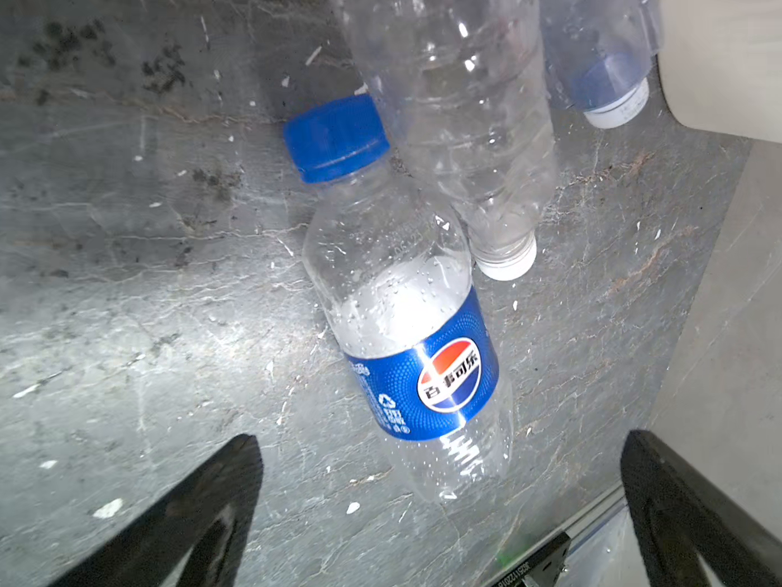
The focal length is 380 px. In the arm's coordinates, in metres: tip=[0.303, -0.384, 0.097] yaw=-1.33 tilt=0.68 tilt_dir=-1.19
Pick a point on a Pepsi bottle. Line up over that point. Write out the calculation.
Pepsi bottle: at (406, 334)
Going straight down, the gripper lands at: (356, 363)
Gap right in the picture ≈ 0.013 m
Gap up in the picture ≈ 0.011 m
Picture right, in the arm's axes = (cos(yaw), sin(yaw)) = (cos(-1.33), sin(-1.33)) = (0.238, -0.971)
Picture up, in the arm's axes = (-sin(yaw), cos(yaw)) = (0.971, 0.238)
Move = gap right * picture right + gap up * picture up = 0.013 * (0.238, -0.971) + 0.011 * (0.971, 0.238) = (0.014, -0.010) m
Target = tip + move = (0.303, -0.384) + (0.014, -0.010) = (0.317, -0.394) m
Distance to move = sqrt(0.014^2 + (-0.010)^2) = 0.017 m
Lined up before the move (within 0.02 m)? 0.017 < 0.02, so yes
